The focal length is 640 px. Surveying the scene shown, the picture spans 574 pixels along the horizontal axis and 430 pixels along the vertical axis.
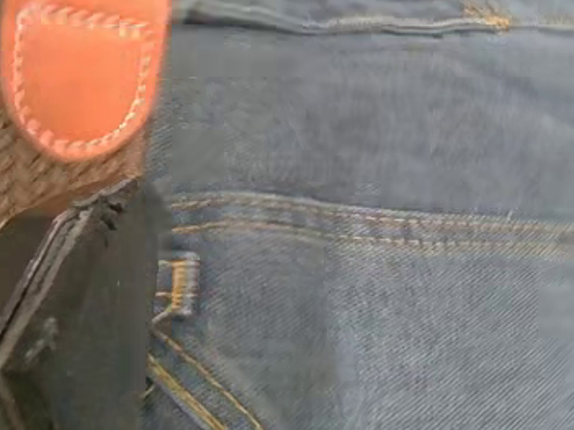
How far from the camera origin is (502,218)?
0.721 feet

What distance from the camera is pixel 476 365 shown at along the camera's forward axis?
7.54 inches

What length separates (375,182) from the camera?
206mm

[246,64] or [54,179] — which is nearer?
[54,179]

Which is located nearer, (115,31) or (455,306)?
(115,31)

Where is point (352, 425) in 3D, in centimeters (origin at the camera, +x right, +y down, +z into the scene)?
(1.7, 5.4, 17.1)

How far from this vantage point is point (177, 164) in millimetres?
183

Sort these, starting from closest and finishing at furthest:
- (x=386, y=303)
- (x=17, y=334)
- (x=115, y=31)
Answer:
(x=17, y=334)
(x=115, y=31)
(x=386, y=303)

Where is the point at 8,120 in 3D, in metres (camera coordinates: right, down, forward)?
(-0.058, -0.020, 0.135)

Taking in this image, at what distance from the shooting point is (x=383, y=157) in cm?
21.1

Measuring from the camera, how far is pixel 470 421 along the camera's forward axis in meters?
0.183

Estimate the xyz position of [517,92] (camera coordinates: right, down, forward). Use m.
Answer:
(0.093, -0.049, 0.249)

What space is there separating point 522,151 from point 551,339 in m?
0.071

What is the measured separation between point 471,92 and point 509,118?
0.018 m

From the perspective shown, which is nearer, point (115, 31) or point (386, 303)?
point (115, 31)

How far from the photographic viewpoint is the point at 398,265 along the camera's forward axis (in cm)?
19.7

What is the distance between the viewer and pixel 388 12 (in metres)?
0.234

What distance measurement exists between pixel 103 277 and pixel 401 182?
0.147 metres

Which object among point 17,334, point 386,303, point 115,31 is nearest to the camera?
point 17,334

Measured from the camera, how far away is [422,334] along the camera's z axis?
19.0 cm

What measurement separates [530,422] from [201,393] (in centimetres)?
9.7

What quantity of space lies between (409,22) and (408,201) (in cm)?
7.5
